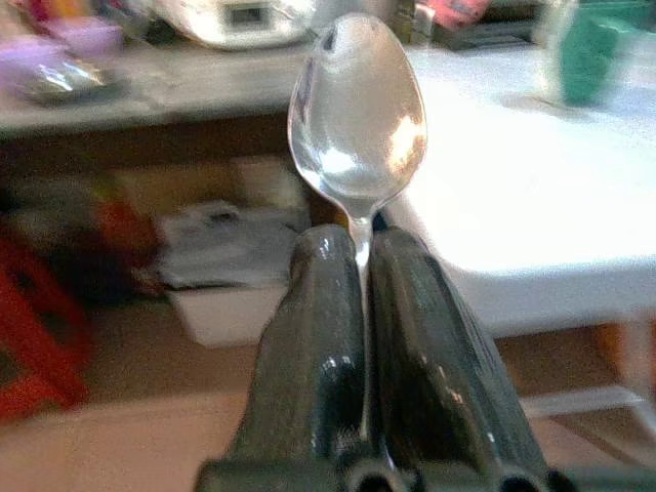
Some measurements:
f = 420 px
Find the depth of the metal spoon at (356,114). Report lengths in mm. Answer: It's 116 mm away.
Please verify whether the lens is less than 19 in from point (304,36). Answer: nope
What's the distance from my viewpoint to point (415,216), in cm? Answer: It's 27.2 cm away.
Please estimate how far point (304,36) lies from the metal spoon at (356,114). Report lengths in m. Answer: Straight line: 0.905 m.
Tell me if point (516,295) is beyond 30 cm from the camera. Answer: nope
